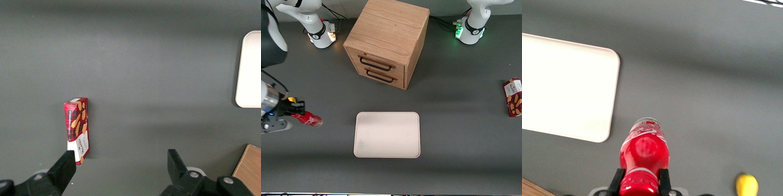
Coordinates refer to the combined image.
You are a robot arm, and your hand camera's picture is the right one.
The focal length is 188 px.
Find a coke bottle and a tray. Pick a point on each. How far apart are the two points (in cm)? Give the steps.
Coke bottle: pixel (643, 153), depth ≈ 15.3 cm
Tray: pixel (547, 83), depth ≈ 52.0 cm
Gap in the image plane ≈ 30.9 cm
Depth gap = 52.0 - 15.3 = 36.7 cm
Straight-line distance = √(gap in the image plane² + depth gap²) = √(30.9² + 36.7²) = 48.0 cm
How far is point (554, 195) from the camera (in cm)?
57.7
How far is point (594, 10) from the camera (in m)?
0.488
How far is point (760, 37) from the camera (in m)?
0.499
